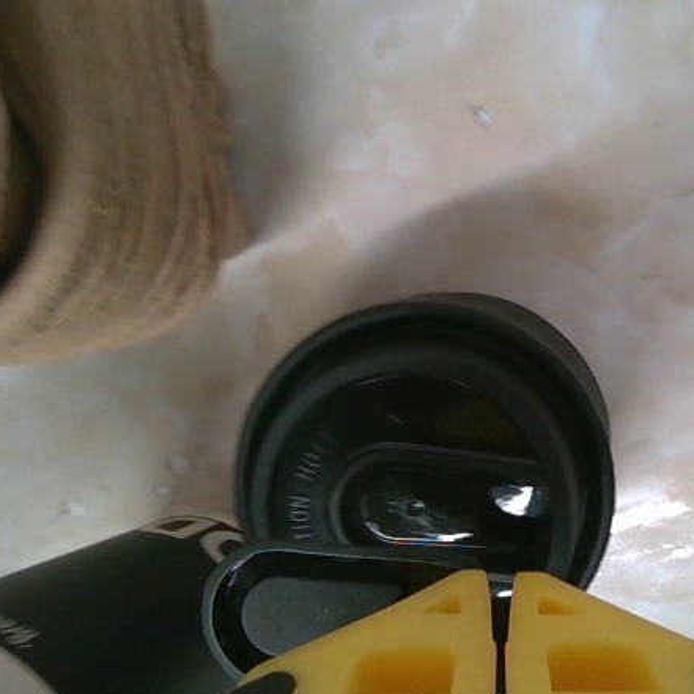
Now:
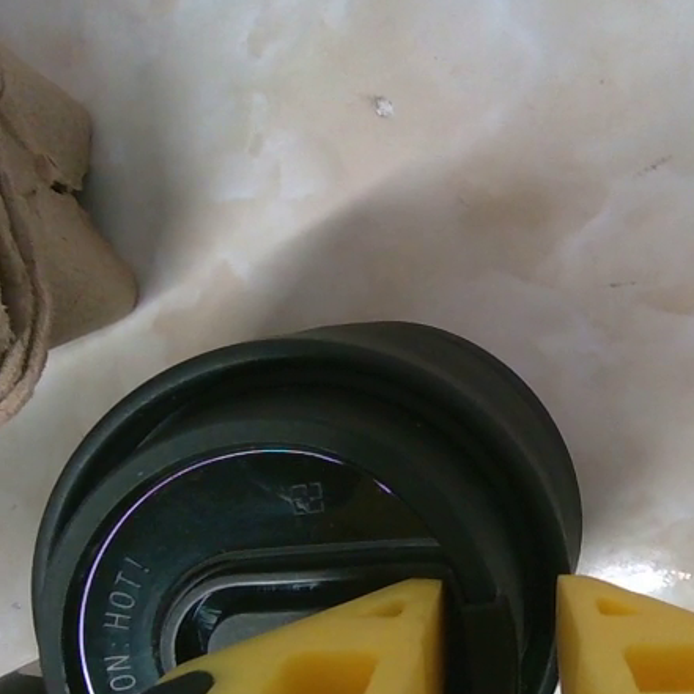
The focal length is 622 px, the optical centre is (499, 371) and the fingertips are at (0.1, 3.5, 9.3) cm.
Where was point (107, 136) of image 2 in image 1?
[240, 102]
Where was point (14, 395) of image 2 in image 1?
[192, 305]
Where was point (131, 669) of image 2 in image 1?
[308, 508]
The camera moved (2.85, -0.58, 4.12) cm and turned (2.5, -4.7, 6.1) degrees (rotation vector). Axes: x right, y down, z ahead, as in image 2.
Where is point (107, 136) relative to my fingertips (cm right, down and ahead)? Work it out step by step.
Same point in image 1: (240, 102)
Lens distortion: small
Corrected for the turn = (240, 102) rotated by (-2.5, 4.7, -6.1) degrees = (278, 166)
Shift in x = 278 − 107 = 171 px
Pixels from centre = 278 − 499 = -221 px
Depth = (focal length × move right − pixels from centre × move ahead) ÷ shift = (622 × 2.85 − (-221) × 4.12) ÷ 171 = (1772.7 − (-910.52)) ÷ 171 = 2683.22 ÷ 171 = 15.7 cm
Right of the camera = (x − centre x) × depth ÷ focal length = (107 − 499) × 15.7 ÷ 622 = -9.9 cm
Down from the camera = (y − centre y) × depth ÷ focal length = (136 − 371) × 15.7 ÷ 622 = -5.9 cm
From the fingertips = (right, down, depth) − fingertips = (-9.9, -5.9, 15.7) − (0.1, 3.5, 9.3) = (-10.0, -9.4, 6.4) cm
Between the fingers? no
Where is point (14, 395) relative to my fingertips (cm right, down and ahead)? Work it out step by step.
Same point in image 1: (192, 305)
Lens distortion: small
Corrected for the turn = (192, 305) rotated by (-2.5, 4.7, -6.1) degrees = (250, 363)
Shift in x = 250 − 14 = 236 px
Pixels from centre = 250 − 499 = -249 px
Depth = (focal length × move right − pixels from centre × move ahead) ÷ shift = (622 × 2.85 − (-249) × 4.12) ÷ 236 = (1772.7 − (-1025.88)) ÷ 236 = 2798.58 ÷ 236 = 11.9 cm
Right of the camera = (x − centre x) × depth ÷ focal length = (14 − 499) × 11.9 ÷ 622 = -9.3 cm
Down from the camera = (y − centre y) × depth ÷ focal length = (395 − 371) × 11.9 ÷ 622 = 0.5 cm
From the fingertips = (right, down, depth) − fingertips = (-9.3, 0.5, 11.9) − (0.1, 3.5, 9.3) = (-9.4, -3.0, 2.6) cm
Between the fingers? no
